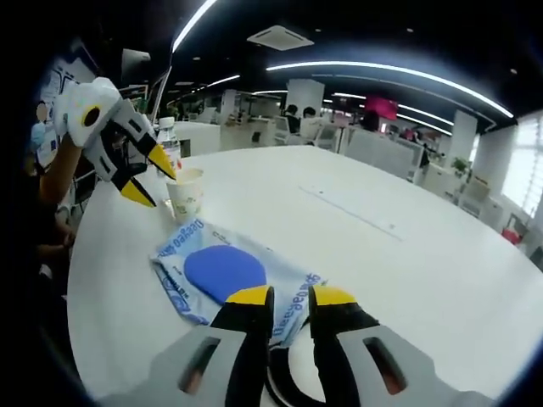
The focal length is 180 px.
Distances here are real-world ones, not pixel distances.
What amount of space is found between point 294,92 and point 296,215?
208.48 inches

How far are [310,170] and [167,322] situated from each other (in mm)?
597

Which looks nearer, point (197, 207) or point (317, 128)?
point (197, 207)

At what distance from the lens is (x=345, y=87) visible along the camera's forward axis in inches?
160.53

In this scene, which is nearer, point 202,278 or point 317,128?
point 202,278

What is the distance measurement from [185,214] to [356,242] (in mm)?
293

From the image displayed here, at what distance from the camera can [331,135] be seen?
2953 millimetres

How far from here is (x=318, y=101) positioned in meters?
4.47

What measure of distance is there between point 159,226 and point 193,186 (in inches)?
4.26

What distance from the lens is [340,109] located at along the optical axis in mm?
3239

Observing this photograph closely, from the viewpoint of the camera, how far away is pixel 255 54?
10.590 feet

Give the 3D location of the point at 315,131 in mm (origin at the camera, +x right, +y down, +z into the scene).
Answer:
(422, -1221, 2761)

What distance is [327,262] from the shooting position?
0.825 ft

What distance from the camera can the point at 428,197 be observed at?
1.967ft

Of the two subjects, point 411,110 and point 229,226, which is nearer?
point 229,226

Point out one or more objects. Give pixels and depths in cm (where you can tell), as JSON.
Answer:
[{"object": "blue-and-white wet wipes pack", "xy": [225, 271], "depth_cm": 19.3}, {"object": "paper cup", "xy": [187, 195], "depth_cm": 24.1}, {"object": "black cable", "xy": [278, 381]}, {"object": "water bottle", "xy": [170, 140]}, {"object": "white round table", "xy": [382, 254], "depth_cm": 27.5}]

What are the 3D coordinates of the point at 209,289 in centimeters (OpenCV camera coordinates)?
(-8.8, 9.1, 16.9)

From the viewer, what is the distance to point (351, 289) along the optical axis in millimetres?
210
